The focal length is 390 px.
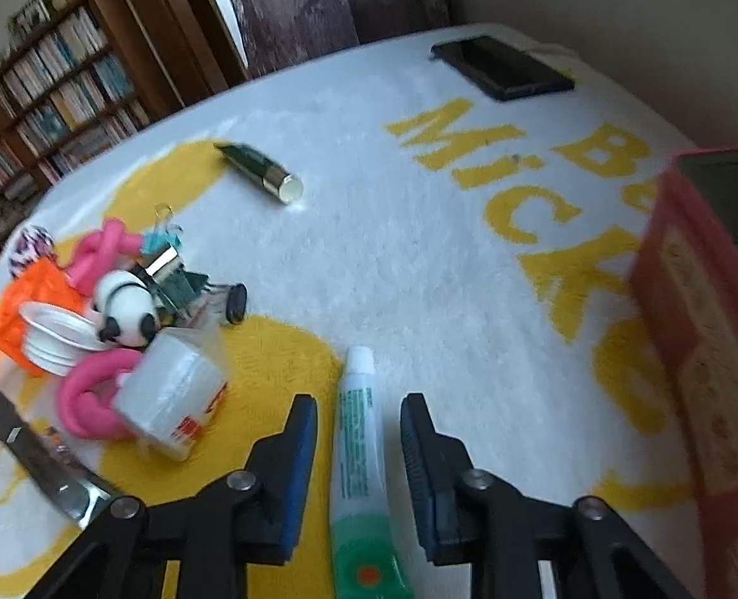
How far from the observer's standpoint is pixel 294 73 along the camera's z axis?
1.435 ft

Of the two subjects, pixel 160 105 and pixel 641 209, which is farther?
pixel 160 105

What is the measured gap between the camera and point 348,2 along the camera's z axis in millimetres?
588

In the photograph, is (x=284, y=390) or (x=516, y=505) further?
(x=284, y=390)

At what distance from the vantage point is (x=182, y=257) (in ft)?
0.759

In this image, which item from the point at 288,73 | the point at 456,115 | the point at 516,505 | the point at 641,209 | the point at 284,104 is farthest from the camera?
the point at 288,73

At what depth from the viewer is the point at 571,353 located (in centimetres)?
13.2

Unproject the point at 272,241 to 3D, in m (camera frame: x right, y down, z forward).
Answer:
(-0.055, -0.033, 0.215)

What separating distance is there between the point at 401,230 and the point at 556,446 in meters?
0.125

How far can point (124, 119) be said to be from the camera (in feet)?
4.276

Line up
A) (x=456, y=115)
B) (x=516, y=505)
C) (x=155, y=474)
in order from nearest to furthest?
1. (x=516, y=505)
2. (x=155, y=474)
3. (x=456, y=115)

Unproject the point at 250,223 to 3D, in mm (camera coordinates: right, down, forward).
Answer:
(-74, -48, 233)

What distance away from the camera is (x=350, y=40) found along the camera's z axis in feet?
2.054

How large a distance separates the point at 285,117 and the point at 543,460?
340mm

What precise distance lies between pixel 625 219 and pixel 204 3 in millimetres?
2795

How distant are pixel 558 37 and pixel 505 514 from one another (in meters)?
0.528

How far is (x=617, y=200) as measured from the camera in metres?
0.172

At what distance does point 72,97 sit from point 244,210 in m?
1.691

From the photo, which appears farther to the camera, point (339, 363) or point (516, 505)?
point (339, 363)

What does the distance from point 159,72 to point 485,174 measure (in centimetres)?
167.4

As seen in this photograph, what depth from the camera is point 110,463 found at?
146 mm

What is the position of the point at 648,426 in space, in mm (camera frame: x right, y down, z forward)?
(98, 44, 106)

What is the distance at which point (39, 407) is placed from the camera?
18.1cm
